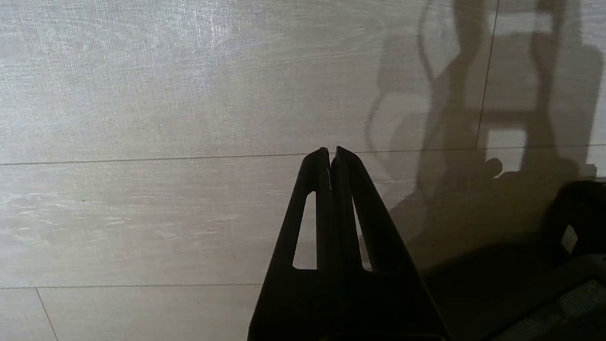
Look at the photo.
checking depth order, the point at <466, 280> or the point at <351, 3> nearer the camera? The point at <351, 3>.
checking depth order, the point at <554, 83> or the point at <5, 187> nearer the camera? The point at <554, 83>.
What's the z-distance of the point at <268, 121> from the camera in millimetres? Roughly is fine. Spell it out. Four hundred thirty-six millimetres.
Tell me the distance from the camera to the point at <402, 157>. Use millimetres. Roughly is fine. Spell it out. Four hundred fifty-one millimetres.
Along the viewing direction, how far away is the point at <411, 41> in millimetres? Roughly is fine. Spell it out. Four hundred millimetres.
